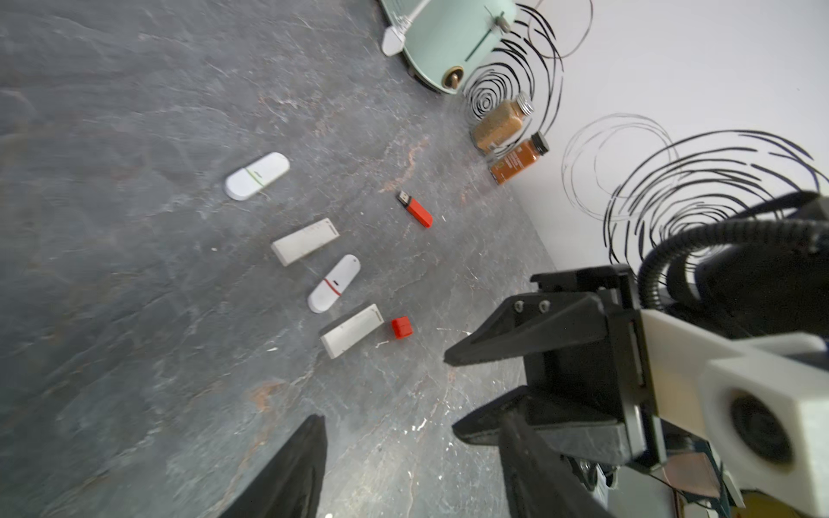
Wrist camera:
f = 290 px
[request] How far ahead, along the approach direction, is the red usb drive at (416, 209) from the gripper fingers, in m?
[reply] 0.278 m forward.
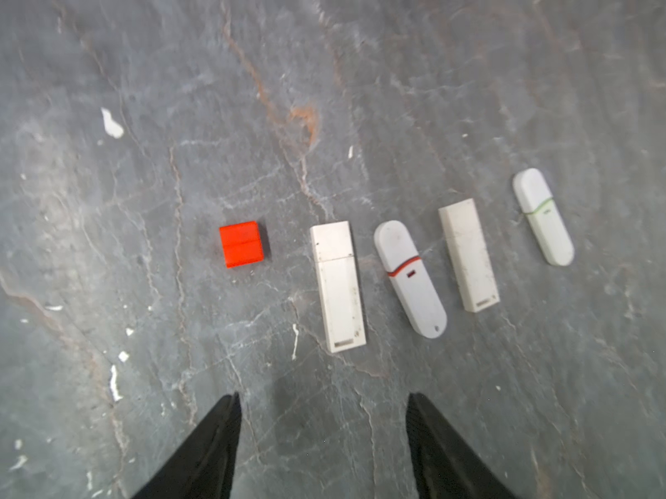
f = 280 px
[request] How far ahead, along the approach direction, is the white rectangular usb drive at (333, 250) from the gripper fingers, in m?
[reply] 0.054 m forward.
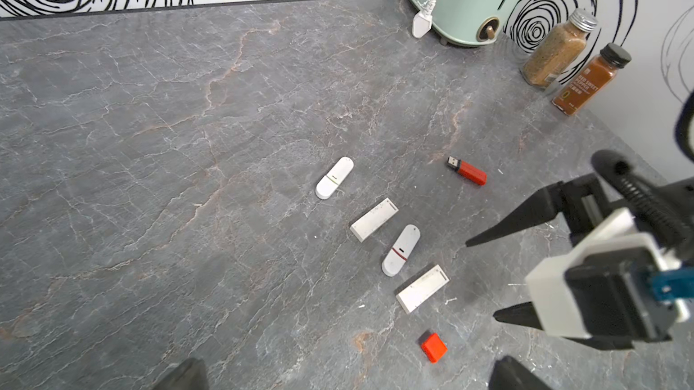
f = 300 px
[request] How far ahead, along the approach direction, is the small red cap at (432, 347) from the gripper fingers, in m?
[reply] 0.114 m forward.
